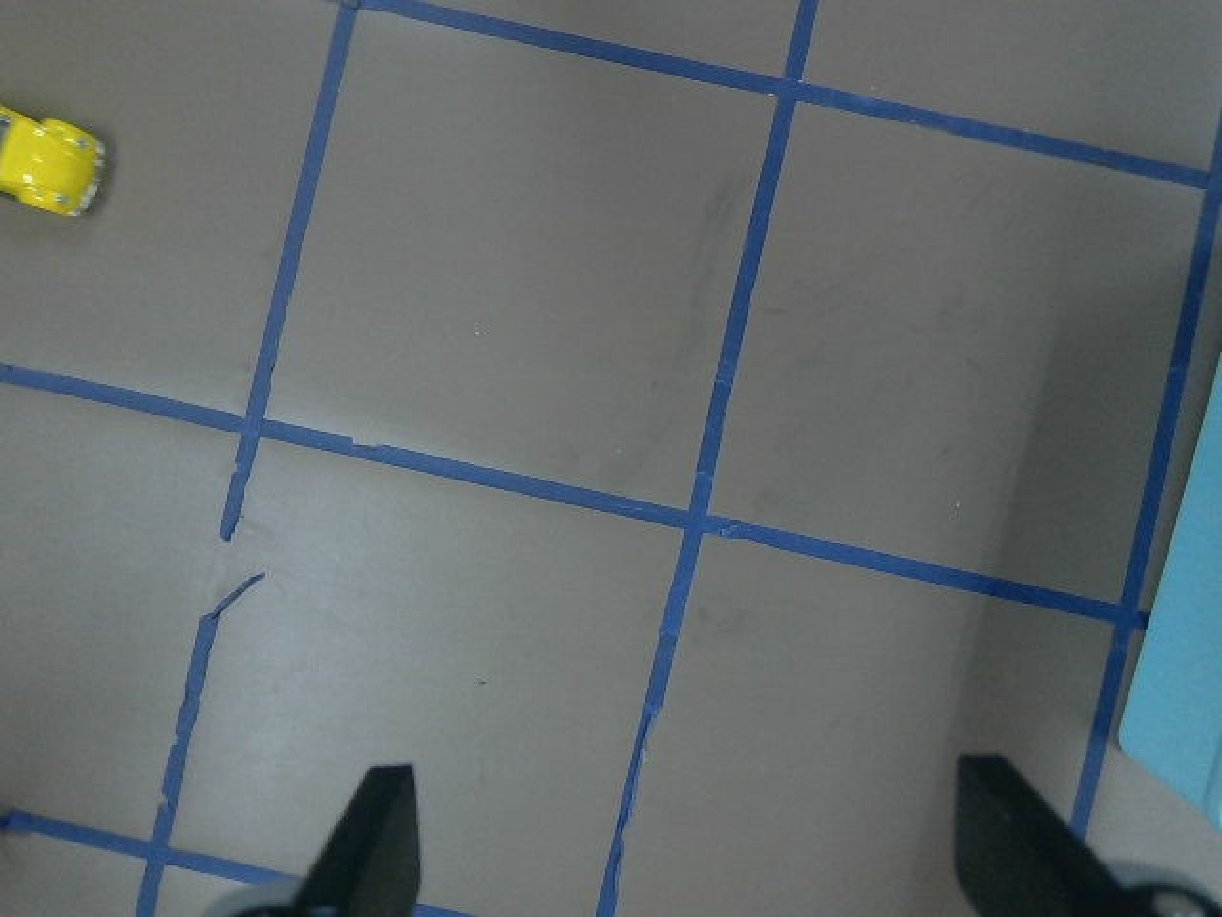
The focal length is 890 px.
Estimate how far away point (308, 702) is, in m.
0.486
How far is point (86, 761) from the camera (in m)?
0.487
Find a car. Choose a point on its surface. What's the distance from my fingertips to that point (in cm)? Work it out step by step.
Where the fingertips would meet: pixel (680, 778), depth ≈ 16.0 cm
Car: pixel (52, 161), depth ≈ 46.2 cm
Ahead = object depth - fingertip depth = 46.2 - 16.0 = 30.2 cm
Right of the fingertips ≈ -30.6 cm
Down from the fingertips ≈ -21.3 cm
Total distance = sqrt(ahead^2 + right^2 + down^2) = sqrt(30.2^2 + (-30.6)^2 + (-21.3)^2) = 48.0 cm
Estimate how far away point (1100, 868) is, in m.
0.112
